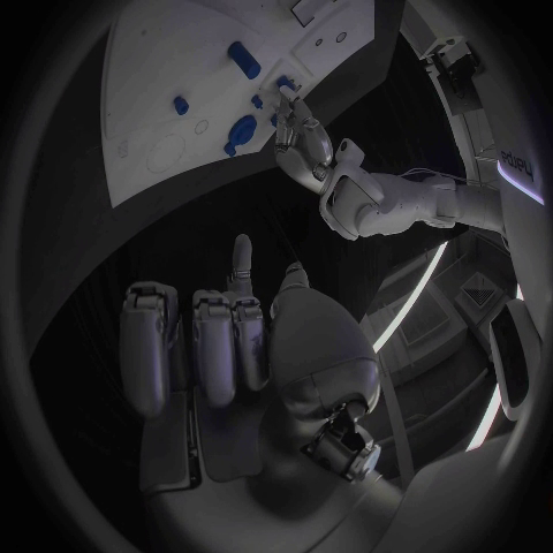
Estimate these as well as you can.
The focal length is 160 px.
Input: Tell me how far into the scene the surface at (x=220, y=142) sits, measured from the camera.
[A] 24 cm [B] 12 cm [C] 6 cm [D] 3 cm
Output: A
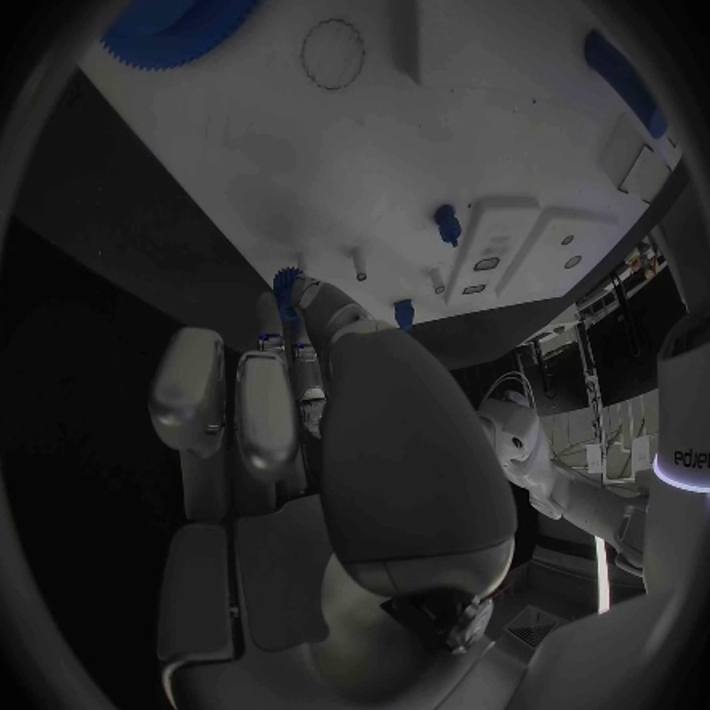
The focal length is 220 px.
Input: Tell me how far into the scene the surface at (x=170, y=298) sits, measured from the camera.
[A] 15 cm [B] 7 cm [C] 32 cm
Output: A
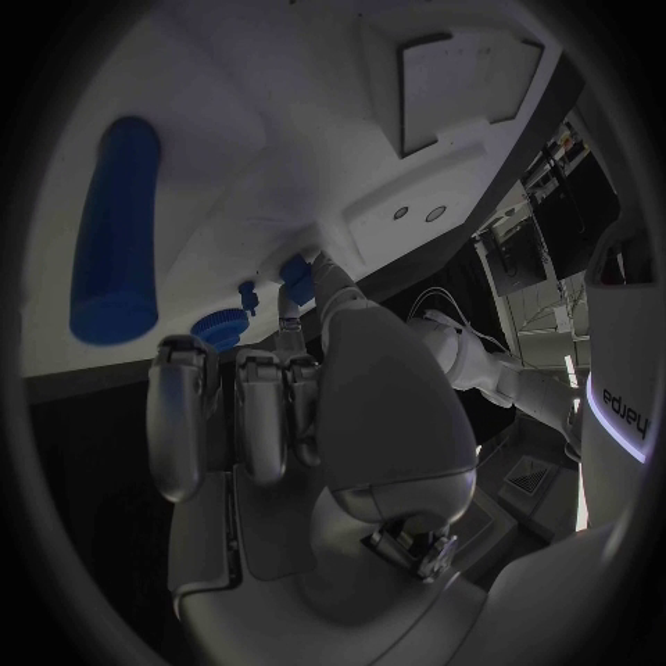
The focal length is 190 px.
Input: Tell me how far into the scene the surface at (x=237, y=300) sits, measured from the camera.
[A] 3 cm [B] 16 cm [C] 7 cm
Output: B
